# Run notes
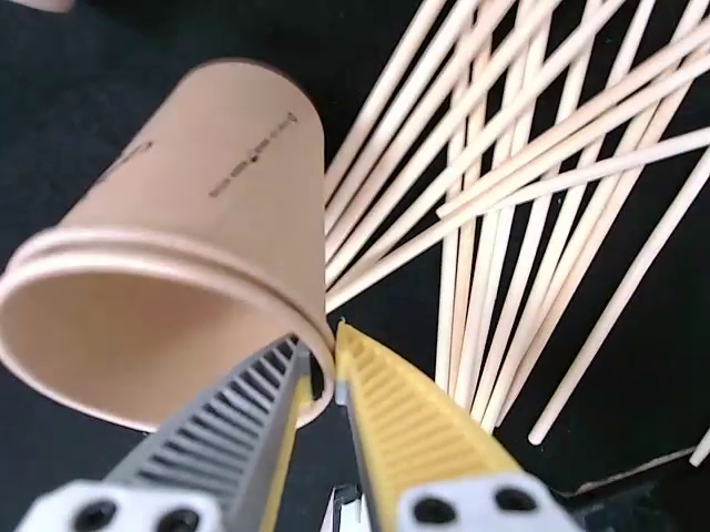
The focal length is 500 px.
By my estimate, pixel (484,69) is 7 inches from the camera.
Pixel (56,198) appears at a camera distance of 8 inches.
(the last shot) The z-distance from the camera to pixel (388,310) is 8 inches.
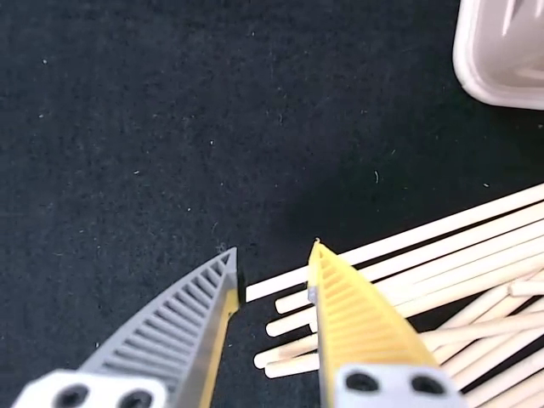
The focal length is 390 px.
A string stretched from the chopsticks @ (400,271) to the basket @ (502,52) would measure 3 inches.
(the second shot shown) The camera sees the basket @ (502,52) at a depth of 5 inches.
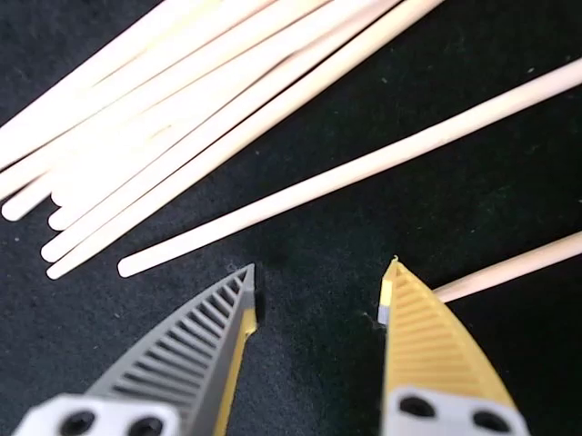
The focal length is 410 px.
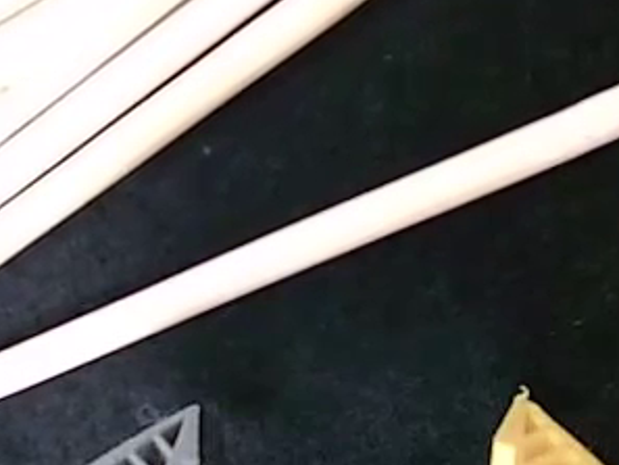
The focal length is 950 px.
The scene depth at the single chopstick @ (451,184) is 5 inches.
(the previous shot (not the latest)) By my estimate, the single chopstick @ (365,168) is 5 inches from the camera.
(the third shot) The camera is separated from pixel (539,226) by 5 inches.
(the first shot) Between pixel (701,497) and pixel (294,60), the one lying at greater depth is pixel (701,497).
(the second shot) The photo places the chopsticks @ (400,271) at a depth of 6 inches.
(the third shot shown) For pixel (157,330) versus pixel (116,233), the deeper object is pixel (116,233).
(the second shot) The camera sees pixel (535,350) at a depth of 6 inches.
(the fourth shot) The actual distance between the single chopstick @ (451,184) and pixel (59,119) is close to 2 inches.
